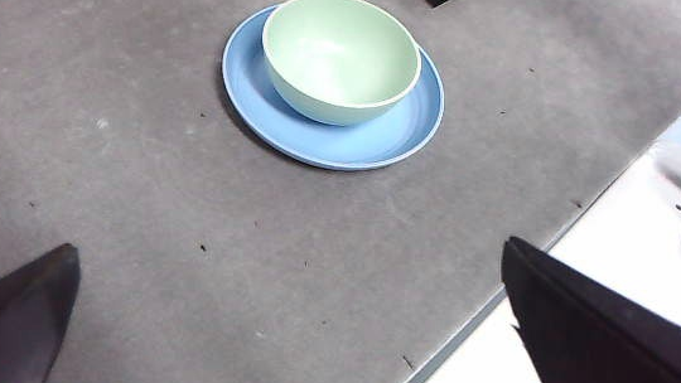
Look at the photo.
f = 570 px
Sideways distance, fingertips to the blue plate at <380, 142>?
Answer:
73 mm right
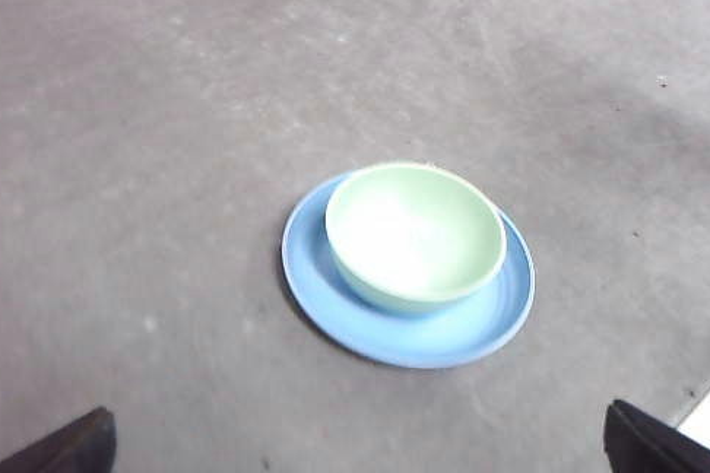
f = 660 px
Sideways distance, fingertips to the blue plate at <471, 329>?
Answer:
81 mm right
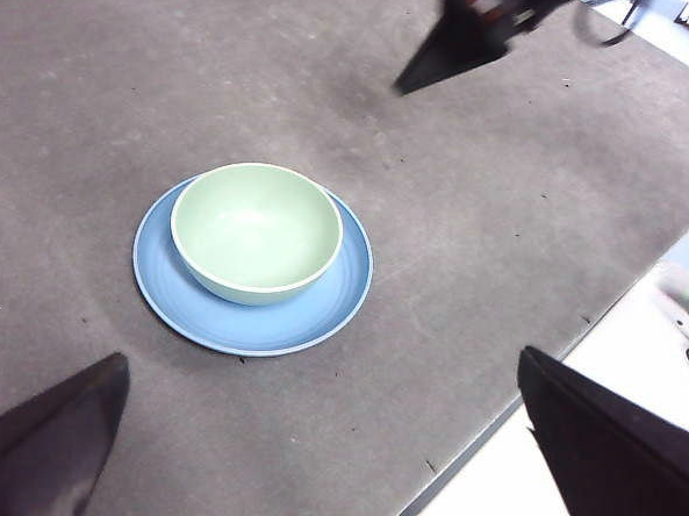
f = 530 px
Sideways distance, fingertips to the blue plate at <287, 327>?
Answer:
32 mm left
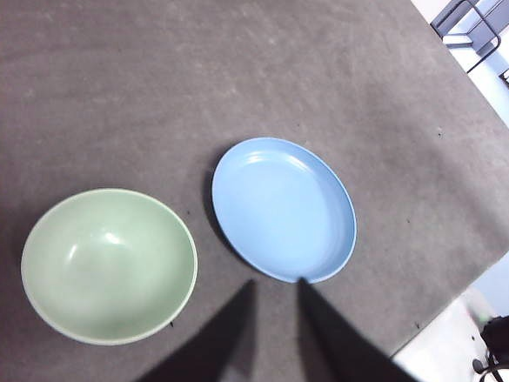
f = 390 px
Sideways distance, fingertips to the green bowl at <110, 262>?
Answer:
161 mm left
